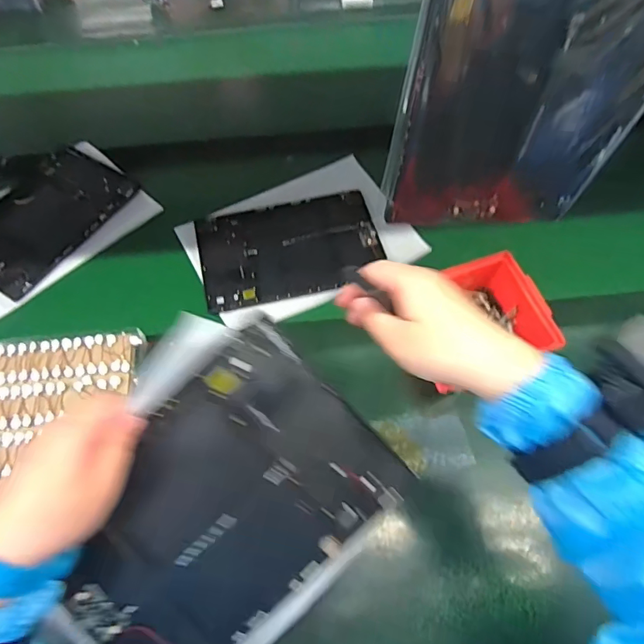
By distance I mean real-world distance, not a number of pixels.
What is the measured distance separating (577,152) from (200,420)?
34.3 cm

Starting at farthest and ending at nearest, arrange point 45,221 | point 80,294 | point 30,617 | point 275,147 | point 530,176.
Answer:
point 275,147 > point 45,221 > point 80,294 > point 530,176 > point 30,617

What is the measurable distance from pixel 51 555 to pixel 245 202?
50.5 cm

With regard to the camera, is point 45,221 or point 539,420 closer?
point 539,420

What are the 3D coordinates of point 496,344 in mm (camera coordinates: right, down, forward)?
(99, 14, 268)

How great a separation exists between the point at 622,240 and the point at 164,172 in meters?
0.691

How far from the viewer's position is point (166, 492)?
0.312 meters

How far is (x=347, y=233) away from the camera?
0.627 m

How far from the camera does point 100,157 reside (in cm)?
69.2

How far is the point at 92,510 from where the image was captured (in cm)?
26.1

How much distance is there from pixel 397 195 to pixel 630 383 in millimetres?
221

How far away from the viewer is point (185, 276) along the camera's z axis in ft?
1.903

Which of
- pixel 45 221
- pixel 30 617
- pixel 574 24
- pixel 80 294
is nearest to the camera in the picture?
pixel 30 617

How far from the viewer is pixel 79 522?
255 millimetres

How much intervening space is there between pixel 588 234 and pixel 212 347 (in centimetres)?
66.2

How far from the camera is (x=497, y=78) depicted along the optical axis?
11.96 inches

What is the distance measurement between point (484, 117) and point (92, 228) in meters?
0.514

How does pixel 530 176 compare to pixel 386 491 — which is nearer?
pixel 386 491

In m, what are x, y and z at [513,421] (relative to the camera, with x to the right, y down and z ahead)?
(0.110, 0.058, 0.266)

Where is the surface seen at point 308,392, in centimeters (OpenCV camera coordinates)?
(-1.0, 4.9, 31.3)

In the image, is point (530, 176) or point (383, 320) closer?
point (383, 320)

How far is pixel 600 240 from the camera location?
0.724 m

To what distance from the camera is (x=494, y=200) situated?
410 millimetres
